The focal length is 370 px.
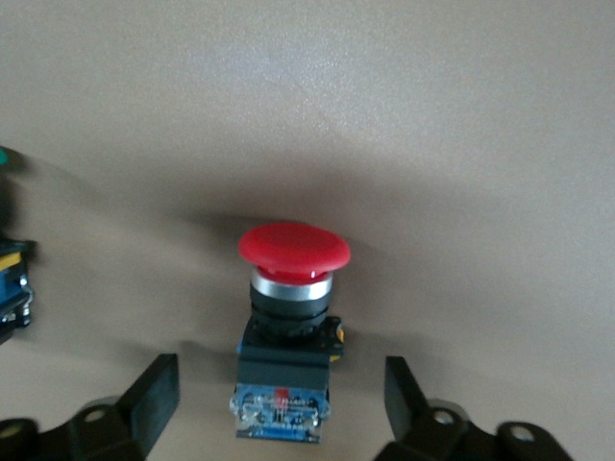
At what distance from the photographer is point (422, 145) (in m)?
0.139

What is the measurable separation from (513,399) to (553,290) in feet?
0.175

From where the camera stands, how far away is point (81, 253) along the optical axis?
151 millimetres

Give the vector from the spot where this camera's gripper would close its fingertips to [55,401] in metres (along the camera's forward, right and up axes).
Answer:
(0.005, -0.106, -0.018)

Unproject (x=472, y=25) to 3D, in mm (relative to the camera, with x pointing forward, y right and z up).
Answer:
(129, 57, 72)

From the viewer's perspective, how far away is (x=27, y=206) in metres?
0.147

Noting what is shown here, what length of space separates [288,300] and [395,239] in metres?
0.051

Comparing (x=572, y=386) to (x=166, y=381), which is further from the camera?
(x=572, y=386)

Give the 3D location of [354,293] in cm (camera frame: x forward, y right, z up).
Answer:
(15.4, 1.8, -2.5)

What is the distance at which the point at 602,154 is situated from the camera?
13.9 centimetres

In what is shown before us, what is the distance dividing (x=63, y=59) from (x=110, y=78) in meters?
0.018

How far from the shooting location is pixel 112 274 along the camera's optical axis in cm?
15.3

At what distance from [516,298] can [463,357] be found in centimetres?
3.4

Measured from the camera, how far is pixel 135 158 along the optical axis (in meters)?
0.142

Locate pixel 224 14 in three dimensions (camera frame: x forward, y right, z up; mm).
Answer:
(129, -30, 76)

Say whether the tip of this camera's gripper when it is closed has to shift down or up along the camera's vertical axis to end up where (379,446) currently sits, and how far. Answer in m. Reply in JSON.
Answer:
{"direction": "down", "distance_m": 0.040}

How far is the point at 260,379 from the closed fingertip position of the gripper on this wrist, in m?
0.033

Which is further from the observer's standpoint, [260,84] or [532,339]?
[532,339]

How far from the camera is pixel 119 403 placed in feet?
0.376

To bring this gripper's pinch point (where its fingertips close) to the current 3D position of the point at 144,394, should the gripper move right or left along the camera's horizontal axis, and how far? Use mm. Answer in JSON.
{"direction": "left", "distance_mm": 43}

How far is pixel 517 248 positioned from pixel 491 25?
0.084 meters

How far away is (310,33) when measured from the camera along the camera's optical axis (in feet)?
0.427

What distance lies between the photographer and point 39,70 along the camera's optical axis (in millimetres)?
134

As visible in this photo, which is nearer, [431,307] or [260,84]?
[260,84]

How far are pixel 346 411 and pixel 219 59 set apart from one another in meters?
0.156
